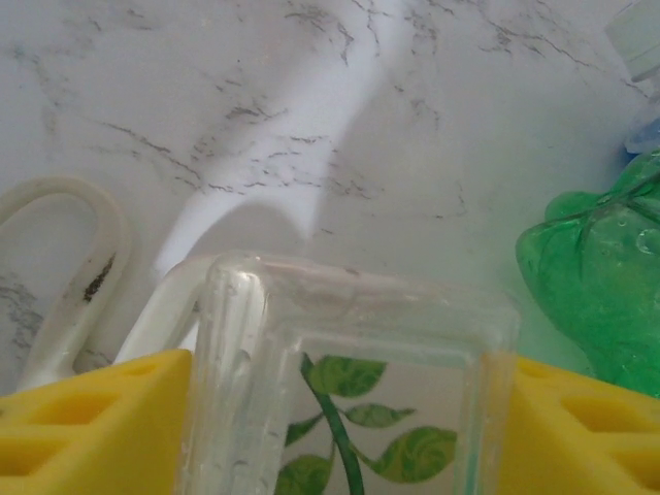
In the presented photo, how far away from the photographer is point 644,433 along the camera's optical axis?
0.062 m

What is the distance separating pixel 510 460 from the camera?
0.079m

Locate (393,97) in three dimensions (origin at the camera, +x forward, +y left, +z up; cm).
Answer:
(14.0, -2.3, 5.2)

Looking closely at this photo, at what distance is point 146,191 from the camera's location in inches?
4.68

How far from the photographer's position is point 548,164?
0.150 meters

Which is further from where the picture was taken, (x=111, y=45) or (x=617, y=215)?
(x=111, y=45)

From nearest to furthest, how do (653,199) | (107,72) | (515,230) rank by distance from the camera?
(653,199), (107,72), (515,230)

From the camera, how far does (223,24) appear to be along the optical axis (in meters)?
0.130

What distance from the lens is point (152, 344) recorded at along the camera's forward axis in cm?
10.9

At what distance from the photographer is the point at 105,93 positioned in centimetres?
12.0

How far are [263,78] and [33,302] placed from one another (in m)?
0.094

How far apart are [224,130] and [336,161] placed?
3.7 cm

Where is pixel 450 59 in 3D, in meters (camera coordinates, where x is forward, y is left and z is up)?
(0.147, -0.044, 0.068)

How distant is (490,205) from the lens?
0.143m

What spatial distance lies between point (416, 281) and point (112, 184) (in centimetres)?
9.8

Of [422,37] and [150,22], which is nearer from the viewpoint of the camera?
[150,22]

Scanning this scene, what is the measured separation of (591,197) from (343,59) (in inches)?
3.79
